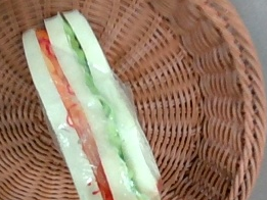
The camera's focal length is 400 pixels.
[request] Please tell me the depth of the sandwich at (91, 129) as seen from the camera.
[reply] Roughly 23.6 cm
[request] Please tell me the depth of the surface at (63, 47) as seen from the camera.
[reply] Roughly 25.6 cm
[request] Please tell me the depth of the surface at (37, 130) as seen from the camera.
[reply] Roughly 32.0 cm
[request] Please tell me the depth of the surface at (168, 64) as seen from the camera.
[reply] Roughly 31.1 cm
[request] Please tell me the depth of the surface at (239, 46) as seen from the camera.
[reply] Roughly 26.7 cm
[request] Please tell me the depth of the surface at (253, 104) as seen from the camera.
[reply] Roughly 27.9 cm
